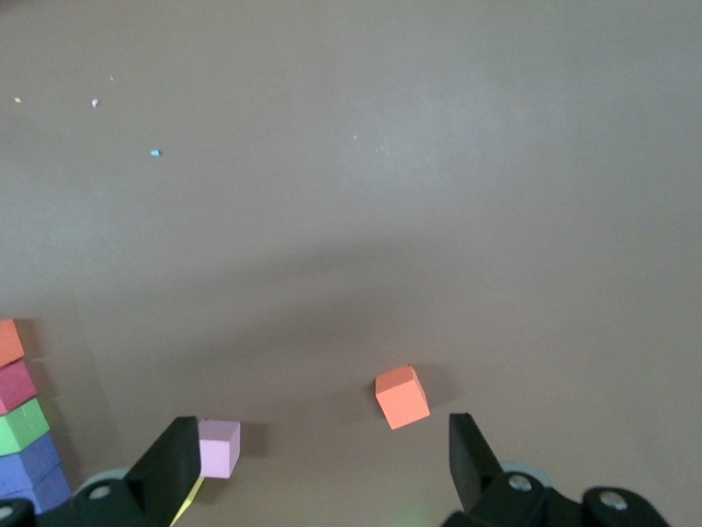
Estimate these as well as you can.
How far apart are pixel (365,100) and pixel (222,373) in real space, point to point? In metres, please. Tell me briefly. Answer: The distance separating pixel (365,100) and pixel (222,373) is roughly 0.464 m.
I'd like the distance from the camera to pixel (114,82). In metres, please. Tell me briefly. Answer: Pixel (114,82) has a depth from the camera of 0.594 m.
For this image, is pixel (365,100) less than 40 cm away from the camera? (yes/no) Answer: no
